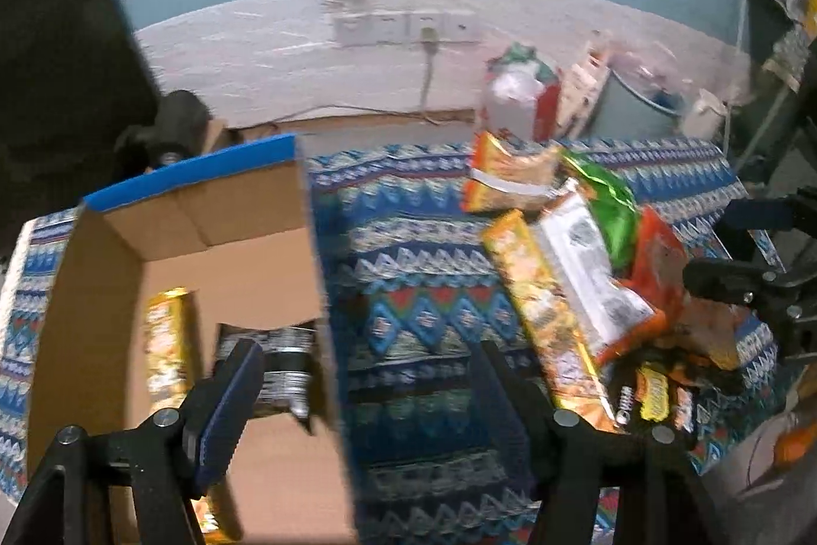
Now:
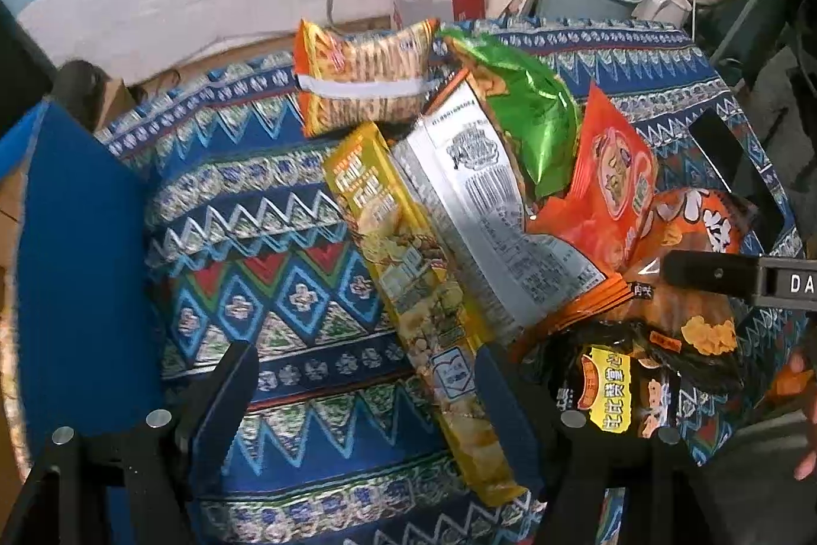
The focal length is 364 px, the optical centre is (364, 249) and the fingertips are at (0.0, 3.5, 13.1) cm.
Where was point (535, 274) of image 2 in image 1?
[616, 308]
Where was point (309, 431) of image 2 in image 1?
[472, 408]
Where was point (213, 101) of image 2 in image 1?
[394, 170]
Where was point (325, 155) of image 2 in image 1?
[479, 226]
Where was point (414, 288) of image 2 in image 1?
[546, 314]
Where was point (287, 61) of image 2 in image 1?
[448, 153]
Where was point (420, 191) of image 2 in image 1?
[547, 256]
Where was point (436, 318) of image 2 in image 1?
[559, 333]
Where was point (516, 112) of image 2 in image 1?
[602, 212]
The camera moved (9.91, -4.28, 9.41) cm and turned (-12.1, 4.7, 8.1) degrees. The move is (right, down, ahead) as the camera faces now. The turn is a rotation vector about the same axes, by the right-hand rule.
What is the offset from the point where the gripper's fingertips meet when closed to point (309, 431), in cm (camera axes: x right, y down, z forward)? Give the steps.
Match in image 1: (472, 408)
Lens distortion: too large to triangulate
Depth by eye ≈ 17.4 cm
Right of the camera ≈ -2.9 cm
Down from the camera ≈ 9.7 cm
From the fingertips = (right, down, depth) - fingertips = (-2.9, 9.7, 17.4) - (0.0, 3.5, 13.1) = (-2.9, 6.2, 4.3) cm
Between the fingers? no
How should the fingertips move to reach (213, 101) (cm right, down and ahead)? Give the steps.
Match in image 1: (394, 170)
Lens distortion: too large to triangulate
Depth by eye ≈ 24.2 cm
Right of the camera ≈ -11.4 cm
Down from the camera ≈ -11.2 cm
From the fingertips = (right, down, depth) - fingertips = (-11.4, -11.2, 24.2) - (0.0, 3.5, 13.1) = (-11.4, -14.7, 11.1) cm
Between the fingers? no
